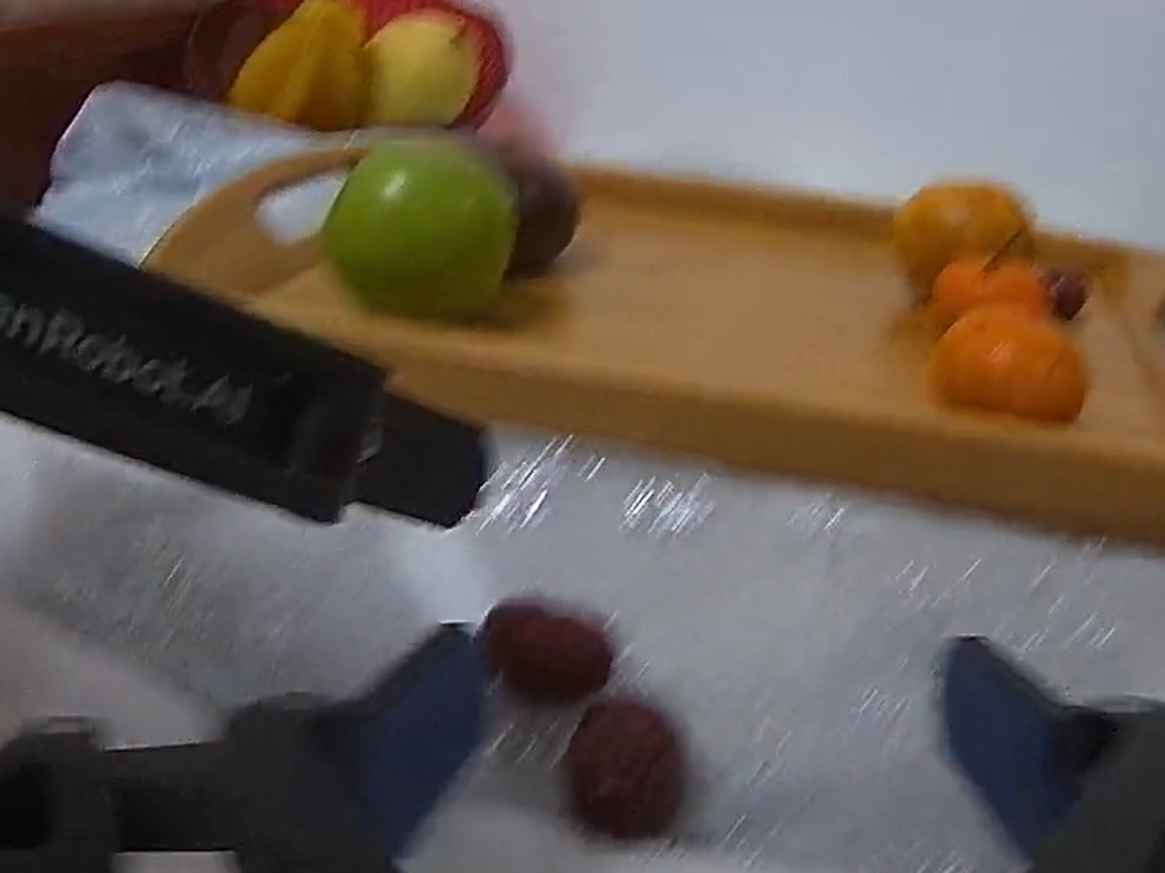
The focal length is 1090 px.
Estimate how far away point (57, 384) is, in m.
0.091
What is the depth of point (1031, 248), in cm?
38.7
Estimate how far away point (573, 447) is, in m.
0.272
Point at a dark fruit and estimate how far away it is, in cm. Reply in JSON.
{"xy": [624, 768], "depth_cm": 16.3}
